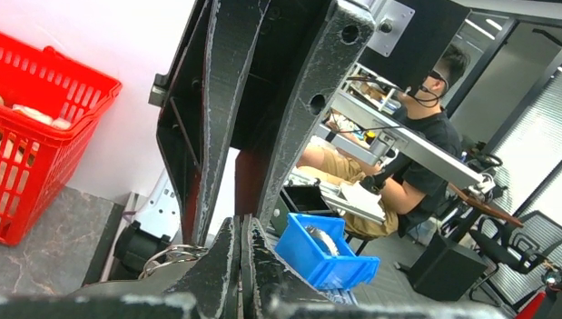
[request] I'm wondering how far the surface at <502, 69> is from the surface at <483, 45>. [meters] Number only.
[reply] 0.424
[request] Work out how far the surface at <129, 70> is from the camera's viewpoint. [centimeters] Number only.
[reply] 76.4
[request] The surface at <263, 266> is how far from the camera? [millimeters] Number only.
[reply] 94
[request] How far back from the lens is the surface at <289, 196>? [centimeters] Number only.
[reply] 110.6
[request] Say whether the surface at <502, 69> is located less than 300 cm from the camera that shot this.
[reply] no
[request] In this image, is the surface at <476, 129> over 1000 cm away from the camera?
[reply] no
